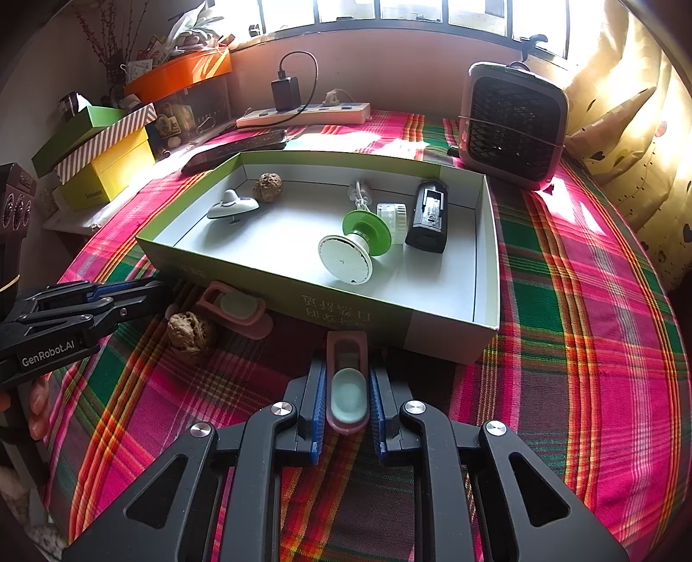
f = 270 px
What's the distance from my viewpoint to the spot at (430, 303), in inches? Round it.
About 6in.

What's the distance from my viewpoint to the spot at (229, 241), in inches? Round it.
About 8in.

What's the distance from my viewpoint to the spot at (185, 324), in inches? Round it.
About 5in.

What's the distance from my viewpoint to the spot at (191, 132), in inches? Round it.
About 18in.

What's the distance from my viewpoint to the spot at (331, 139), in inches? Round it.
About 13in.

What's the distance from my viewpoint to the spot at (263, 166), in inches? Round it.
About 10in.

